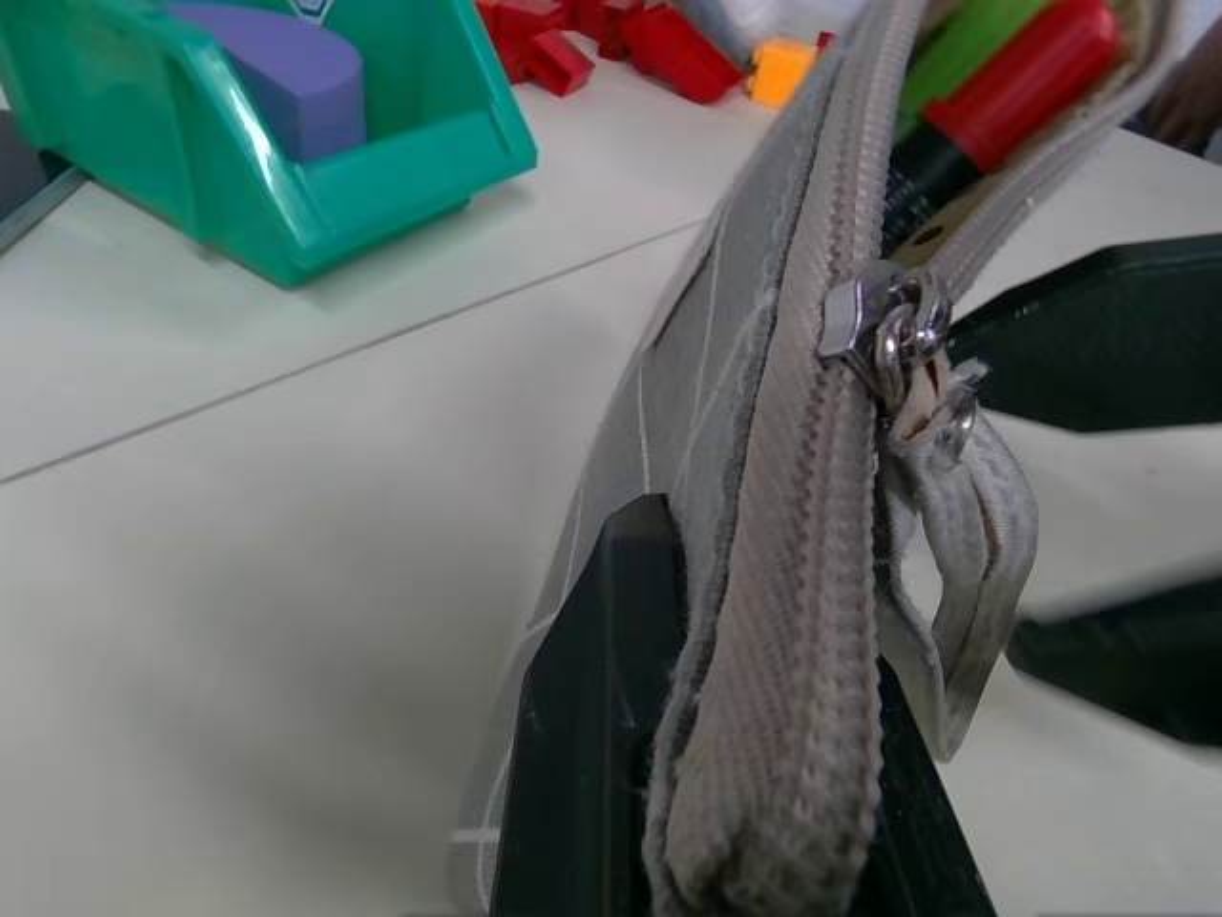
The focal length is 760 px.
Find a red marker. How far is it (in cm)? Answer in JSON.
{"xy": [1051, 65], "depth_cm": 9.9}
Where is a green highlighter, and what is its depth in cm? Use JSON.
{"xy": [982, 27], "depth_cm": 10.2}
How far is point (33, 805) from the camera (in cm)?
13.6
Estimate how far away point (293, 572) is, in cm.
18.0
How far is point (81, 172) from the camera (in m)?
0.292
